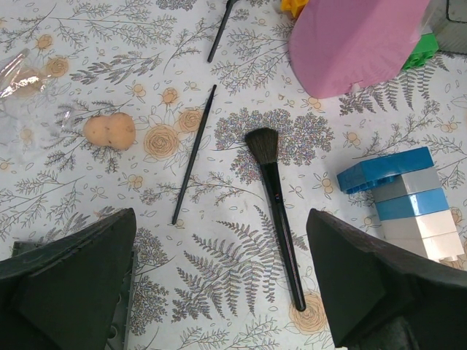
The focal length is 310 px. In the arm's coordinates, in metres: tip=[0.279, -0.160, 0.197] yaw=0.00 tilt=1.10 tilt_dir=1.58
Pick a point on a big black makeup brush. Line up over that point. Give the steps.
Big black makeup brush: pixel (261, 138)
Going straight down, the gripper lands at: (222, 236)
Offset right in the image ≈ 0.040 m
Offset up in the image ≈ 0.102 m
Image right, in the arm's axes = (cos(yaw), sin(yaw)) = (cos(0.00), sin(0.00)) = (1.000, 0.000)
Image up, in the arm's axes = (-sin(yaw), cos(yaw)) = (0.000, 1.000)
Move = offset right × image right + offset up × image up = 0.040 × (1.000, 0.000) + 0.102 × (0.000, 1.000) = (0.040, 0.102) m
New position = tip + move = (0.279, -0.160) + (0.040, 0.102) = (0.319, -0.058) m
Distance to move = √(0.040² + 0.102²) = 0.110 m
Lined up before the move (within 0.02 m)? 0.110 ≥ 0.02, so no
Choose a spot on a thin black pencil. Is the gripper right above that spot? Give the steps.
Thin black pencil: pixel (209, 101)
Going straight down, the gripper lands at: (222, 236)
Offset right in the image ≈ -0.016 m
Offset up in the image ≈ 0.151 m
Image right, in the arm's axes = (cos(yaw), sin(yaw)) = (cos(0.00), sin(0.00)) = (1.000, 0.000)
Image up, in the arm's axes = (-sin(yaw), cos(yaw)) = (0.000, 1.000)
Move = offset right × image right + offset up × image up = -0.016 × (1.000, 0.000) + 0.151 × (0.000, 1.000) = (-0.016, 0.151) m
New position = tip + move = (0.279, -0.160) + (-0.016, 0.151) = (0.263, -0.009) m
Distance to move = √((-0.016)² + 0.151²) = 0.152 m
Lined up (within 0.02 m)? 0.152 ≥ 0.02, so no
